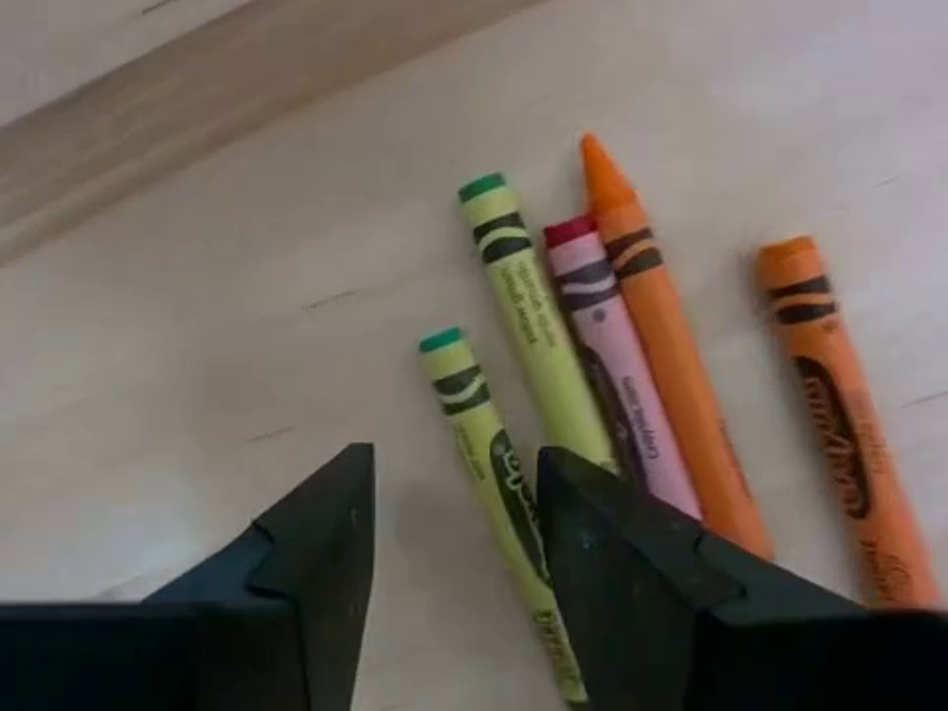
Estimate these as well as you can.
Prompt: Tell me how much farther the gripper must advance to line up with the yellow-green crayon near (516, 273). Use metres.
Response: roughly 0.007 metres

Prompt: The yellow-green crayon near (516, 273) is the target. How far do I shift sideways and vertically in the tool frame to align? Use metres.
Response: 0.009 metres right; 0.033 metres up

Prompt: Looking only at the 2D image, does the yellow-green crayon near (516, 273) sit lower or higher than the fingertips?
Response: higher

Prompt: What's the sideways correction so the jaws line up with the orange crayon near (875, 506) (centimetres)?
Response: 6.8 centimetres right

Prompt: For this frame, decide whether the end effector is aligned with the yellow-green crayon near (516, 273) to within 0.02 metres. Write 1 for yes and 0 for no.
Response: 0

